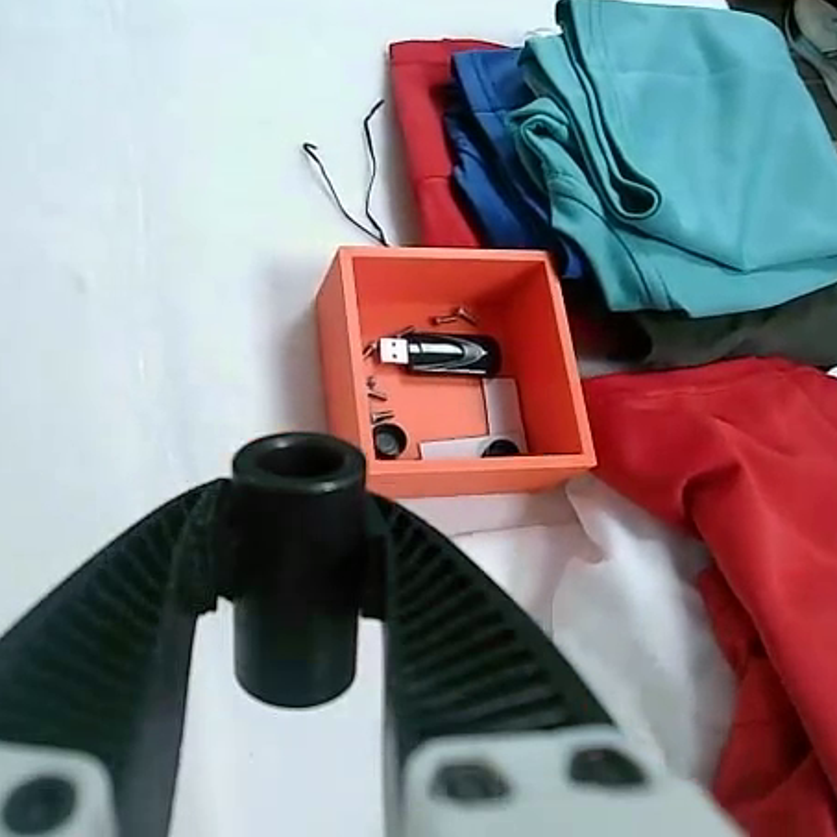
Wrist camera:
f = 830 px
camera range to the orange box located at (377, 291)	38 cm.
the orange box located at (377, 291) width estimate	11 cm.
